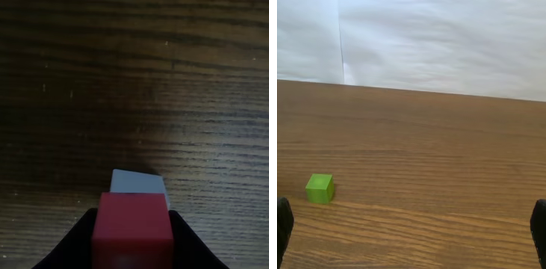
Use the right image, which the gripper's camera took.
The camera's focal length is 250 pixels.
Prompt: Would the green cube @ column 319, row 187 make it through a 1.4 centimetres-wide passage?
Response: no

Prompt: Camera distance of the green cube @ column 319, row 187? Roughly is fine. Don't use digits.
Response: thirty centimetres

